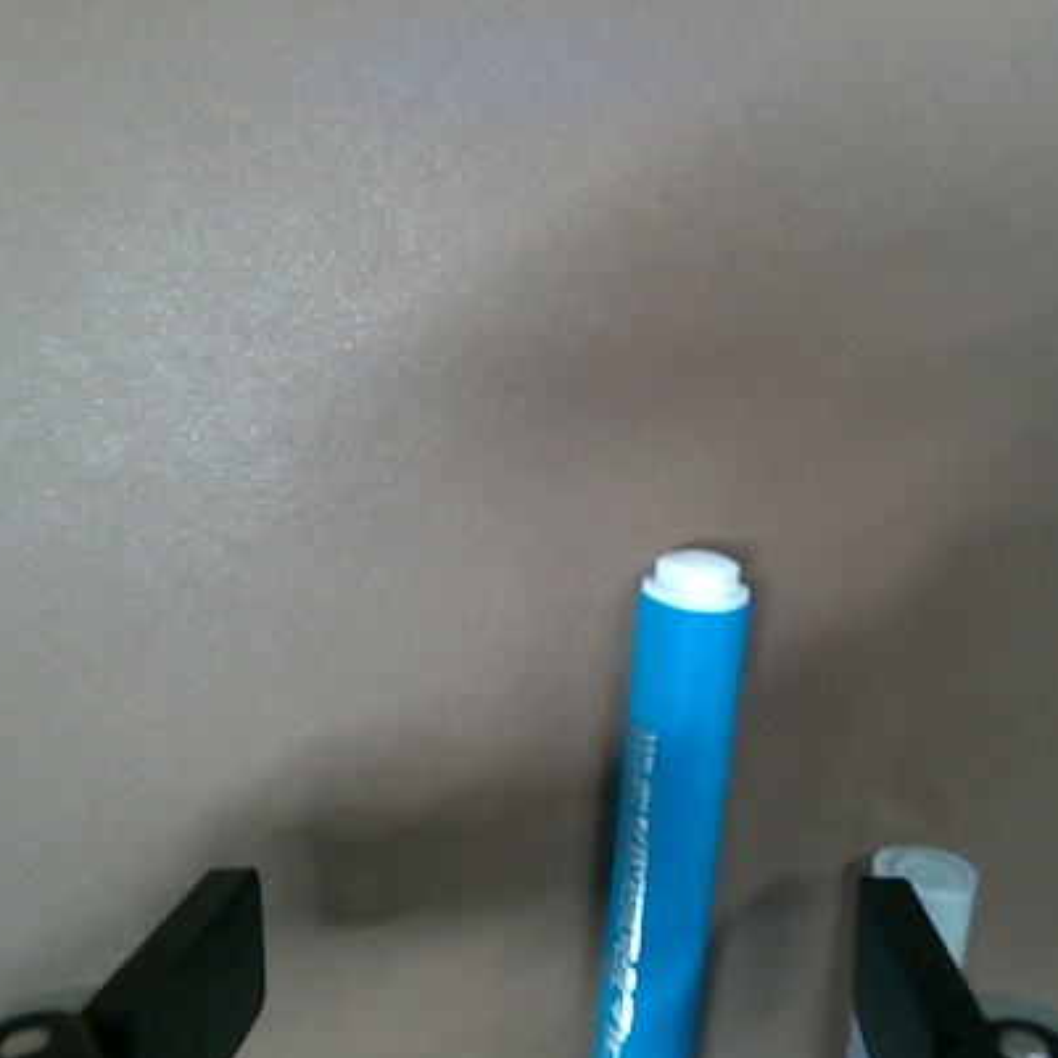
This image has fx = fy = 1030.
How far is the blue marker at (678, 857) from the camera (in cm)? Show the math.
True size ≈ 1.6 cm
Edges: (612, 850), (720, 862)
Size in pixels = √((720 − 612)² + (862 − 850)²) = 109 px
Depth = focal length × true size ÷ size in pixels = 1030 × 1.6 ÷ 109 = 15.1 cm
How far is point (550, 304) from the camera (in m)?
0.147
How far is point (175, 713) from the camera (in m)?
0.157
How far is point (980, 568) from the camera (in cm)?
15.4
